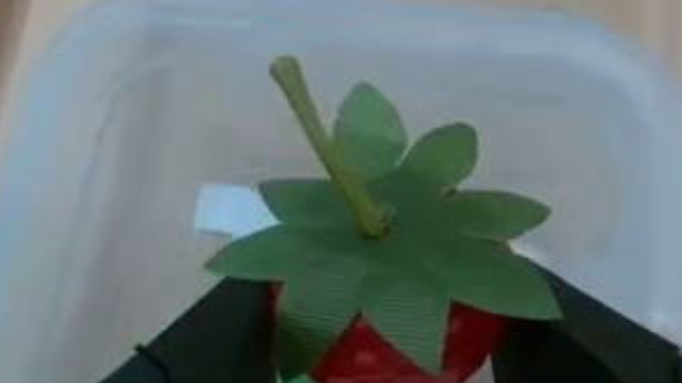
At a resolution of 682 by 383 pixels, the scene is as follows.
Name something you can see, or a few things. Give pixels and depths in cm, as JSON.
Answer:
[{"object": "red strawberry", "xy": [381, 272], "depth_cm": 9.2}]

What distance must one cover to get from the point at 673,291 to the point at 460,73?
0.069m

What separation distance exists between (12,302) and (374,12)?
0.396ft

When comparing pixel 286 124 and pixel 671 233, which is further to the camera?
pixel 286 124

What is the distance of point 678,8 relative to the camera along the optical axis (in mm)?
180

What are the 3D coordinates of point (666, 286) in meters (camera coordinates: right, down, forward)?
(0.071, 0.021, 0.168)

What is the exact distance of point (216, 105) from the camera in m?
0.196

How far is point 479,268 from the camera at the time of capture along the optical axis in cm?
9.2

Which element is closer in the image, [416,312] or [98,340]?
[416,312]

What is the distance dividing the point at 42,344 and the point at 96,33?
0.279 ft

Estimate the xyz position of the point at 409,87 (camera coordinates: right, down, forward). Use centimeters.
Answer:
(1.7, -2.6, 18.8)

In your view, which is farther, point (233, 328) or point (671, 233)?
point (671, 233)

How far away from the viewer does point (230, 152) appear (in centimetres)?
19.2

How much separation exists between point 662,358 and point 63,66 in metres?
0.178

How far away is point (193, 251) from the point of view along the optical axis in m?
0.187

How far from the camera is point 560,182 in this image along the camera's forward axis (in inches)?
6.95

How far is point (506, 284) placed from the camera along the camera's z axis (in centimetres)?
9.0

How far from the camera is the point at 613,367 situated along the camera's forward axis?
7.2 centimetres
